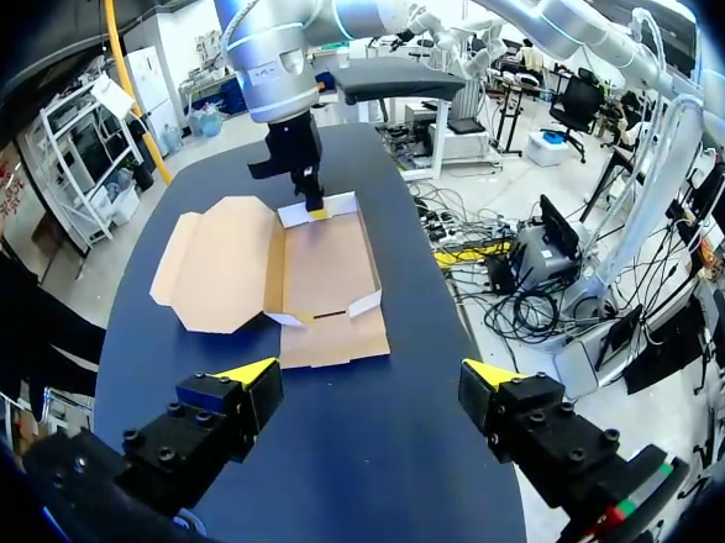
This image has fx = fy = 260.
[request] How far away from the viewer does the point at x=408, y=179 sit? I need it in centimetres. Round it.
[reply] approximately 174cm
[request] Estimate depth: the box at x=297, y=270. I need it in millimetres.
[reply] approximately 386mm
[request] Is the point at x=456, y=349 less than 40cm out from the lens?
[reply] yes
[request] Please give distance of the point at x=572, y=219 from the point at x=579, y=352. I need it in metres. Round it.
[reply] approximately 1.33m
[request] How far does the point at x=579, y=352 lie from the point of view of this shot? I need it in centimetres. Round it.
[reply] approximately 67cm
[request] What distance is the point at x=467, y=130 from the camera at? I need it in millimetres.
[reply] approximately 1586mm
